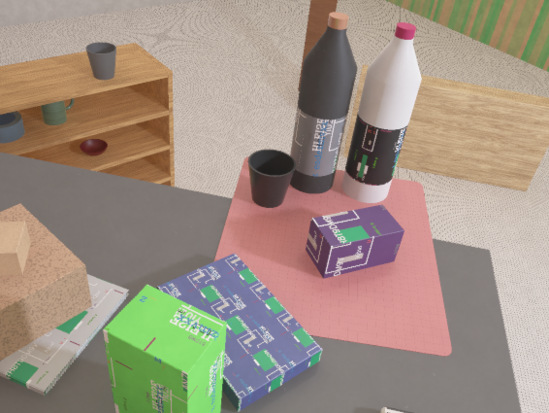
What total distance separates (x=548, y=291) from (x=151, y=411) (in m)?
1.892

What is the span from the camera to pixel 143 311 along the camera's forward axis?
1.690 ft

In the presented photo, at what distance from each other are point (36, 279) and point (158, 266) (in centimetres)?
19.0

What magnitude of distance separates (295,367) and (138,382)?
0.208 meters

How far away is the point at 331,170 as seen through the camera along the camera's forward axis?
945 millimetres

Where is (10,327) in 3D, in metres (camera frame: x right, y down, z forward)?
(-0.306, 0.140, 0.620)

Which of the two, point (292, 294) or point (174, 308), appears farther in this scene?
point (292, 294)

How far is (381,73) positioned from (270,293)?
0.380m

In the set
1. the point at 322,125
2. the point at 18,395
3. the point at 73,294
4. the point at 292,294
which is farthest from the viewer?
the point at 322,125

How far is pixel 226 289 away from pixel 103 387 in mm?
196

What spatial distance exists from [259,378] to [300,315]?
0.446 feet

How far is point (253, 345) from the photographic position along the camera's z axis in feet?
2.179

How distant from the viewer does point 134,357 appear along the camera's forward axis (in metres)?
0.495

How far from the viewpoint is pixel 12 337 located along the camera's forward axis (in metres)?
0.630

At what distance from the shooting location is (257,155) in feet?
3.010

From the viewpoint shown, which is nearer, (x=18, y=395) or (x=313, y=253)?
(x=18, y=395)

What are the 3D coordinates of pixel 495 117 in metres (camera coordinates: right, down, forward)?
(0.981, -0.397, 2.328)

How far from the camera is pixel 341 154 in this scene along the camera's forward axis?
103.00 inches

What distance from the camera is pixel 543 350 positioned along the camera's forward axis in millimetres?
1792

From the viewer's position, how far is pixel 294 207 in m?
0.928

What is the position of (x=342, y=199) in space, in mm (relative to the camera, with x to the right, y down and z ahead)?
(124, -12, 960)

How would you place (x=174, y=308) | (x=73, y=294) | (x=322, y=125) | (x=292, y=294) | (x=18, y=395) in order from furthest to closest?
(x=322, y=125) → (x=292, y=294) → (x=73, y=294) → (x=18, y=395) → (x=174, y=308)
